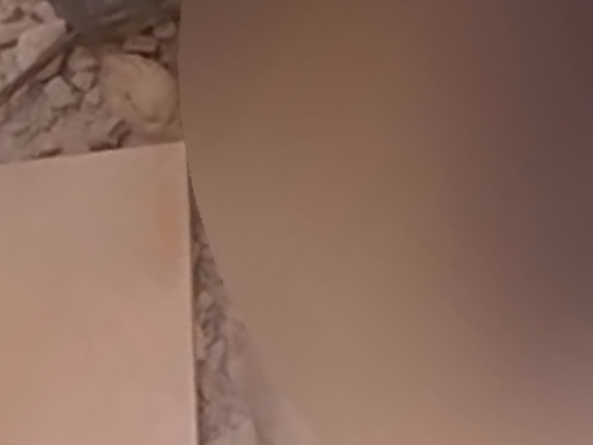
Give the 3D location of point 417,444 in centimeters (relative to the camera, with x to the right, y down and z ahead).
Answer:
(5.5, 10.2, 50.9)

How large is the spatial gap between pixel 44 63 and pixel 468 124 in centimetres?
26.5

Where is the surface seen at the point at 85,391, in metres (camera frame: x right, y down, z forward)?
(-0.106, 0.085, 0.552)

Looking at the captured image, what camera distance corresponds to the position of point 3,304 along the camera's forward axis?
0.577 meters

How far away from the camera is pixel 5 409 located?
551mm

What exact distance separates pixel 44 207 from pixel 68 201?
13mm

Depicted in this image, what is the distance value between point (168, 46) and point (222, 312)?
18.4 cm

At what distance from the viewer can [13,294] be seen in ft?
1.900

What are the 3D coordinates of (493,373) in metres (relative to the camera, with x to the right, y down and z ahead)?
(0.091, 0.070, 0.513)

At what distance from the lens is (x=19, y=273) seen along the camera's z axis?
0.585 metres

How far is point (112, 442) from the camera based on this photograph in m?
0.536

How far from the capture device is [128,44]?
2.254 feet

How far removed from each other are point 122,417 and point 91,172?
0.480 feet

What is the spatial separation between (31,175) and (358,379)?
0.224 m

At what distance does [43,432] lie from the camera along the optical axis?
1.781ft

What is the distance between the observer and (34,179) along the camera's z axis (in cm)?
61.6

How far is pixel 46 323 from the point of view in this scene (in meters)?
0.573

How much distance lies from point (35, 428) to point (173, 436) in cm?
7.1
